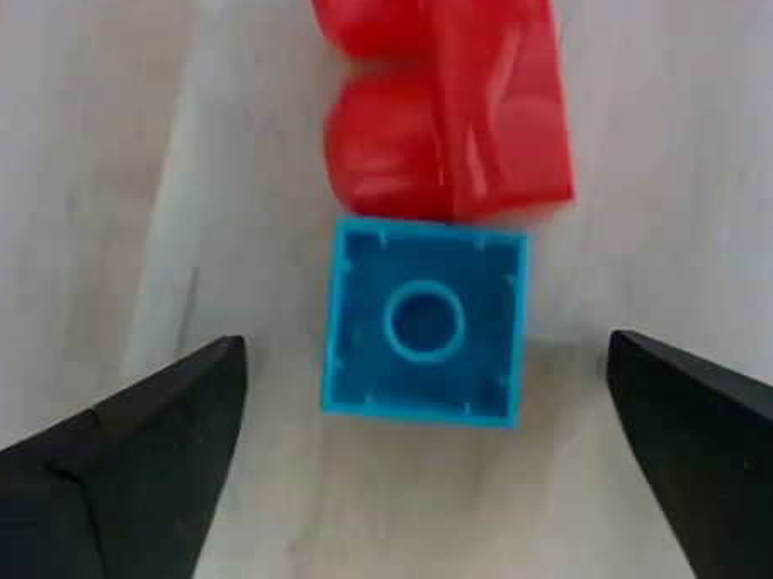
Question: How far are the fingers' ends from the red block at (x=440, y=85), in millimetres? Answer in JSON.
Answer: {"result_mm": 53}

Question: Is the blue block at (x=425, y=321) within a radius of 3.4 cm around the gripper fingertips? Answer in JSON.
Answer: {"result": true}

